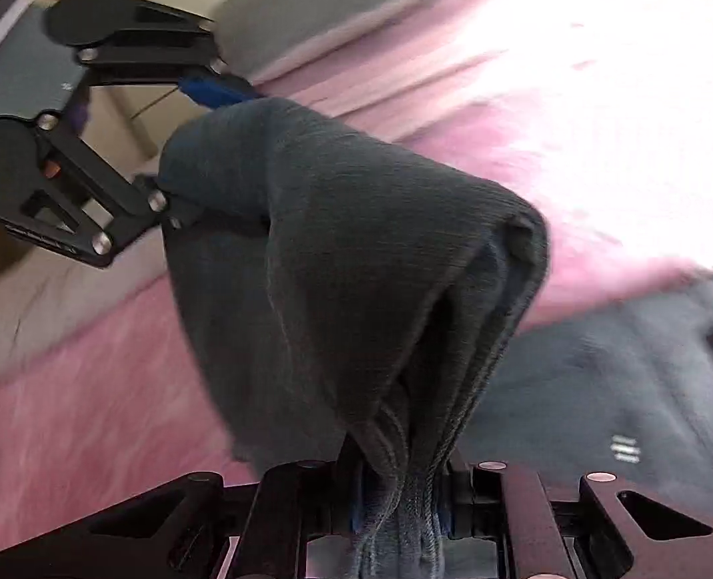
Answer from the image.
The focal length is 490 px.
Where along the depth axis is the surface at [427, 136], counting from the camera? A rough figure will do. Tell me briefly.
72 cm, roughly.
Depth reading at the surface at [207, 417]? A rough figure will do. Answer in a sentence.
It's roughly 47 cm from the lens.
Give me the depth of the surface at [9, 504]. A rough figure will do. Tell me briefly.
Somewhere near 50 cm.
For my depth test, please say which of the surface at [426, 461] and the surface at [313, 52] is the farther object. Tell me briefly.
Looks like the surface at [313, 52].
